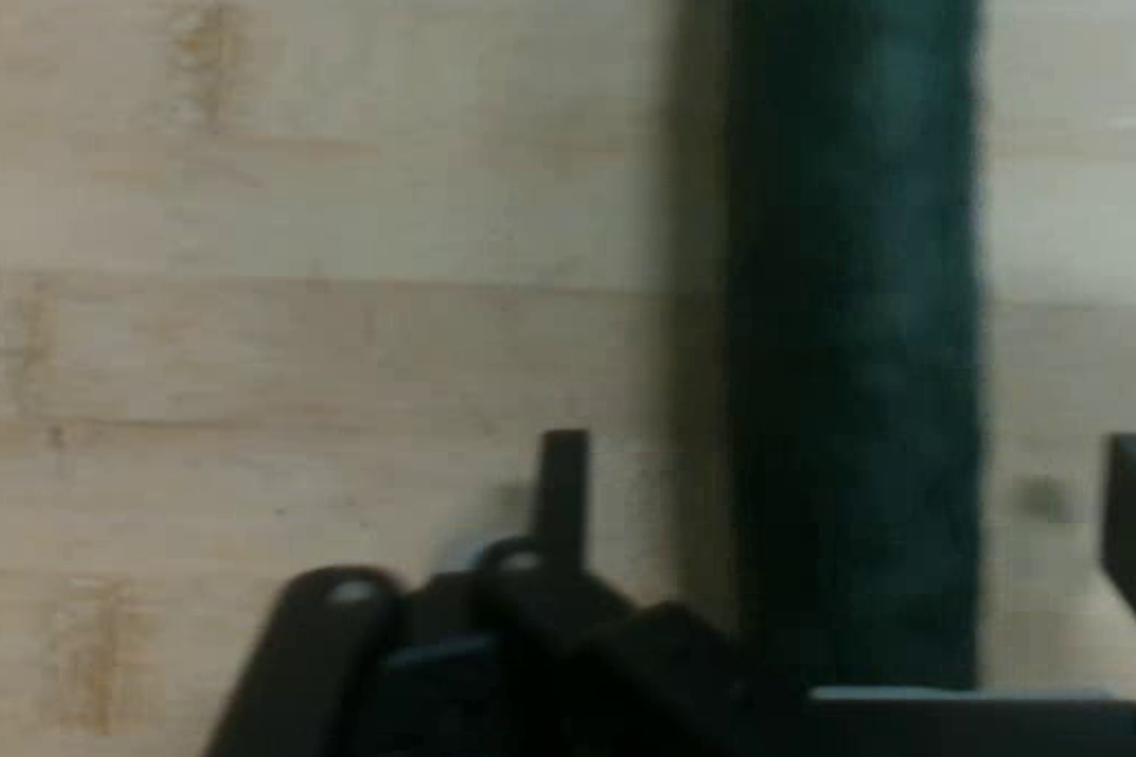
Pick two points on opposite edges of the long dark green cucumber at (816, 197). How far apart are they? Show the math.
Real size ≈ 3.5 cm
Edge pixels: (731, 197), (974, 198)
Size in pixels = √((974 - 731)² + (198 - 197)²) = 243 px
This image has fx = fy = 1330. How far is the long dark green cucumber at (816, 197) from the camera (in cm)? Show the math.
Distance = focal length · real size / size in pixels = 1330 · 3.5 / 243 = 19.2 cm
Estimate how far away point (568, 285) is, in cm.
21.7
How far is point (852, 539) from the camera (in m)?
0.177
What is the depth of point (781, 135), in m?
0.191
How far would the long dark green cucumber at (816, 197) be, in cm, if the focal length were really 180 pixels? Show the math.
Distance = focal length · real size / size in pixels = 180 · 3.5 / 243 = 2.6 cm
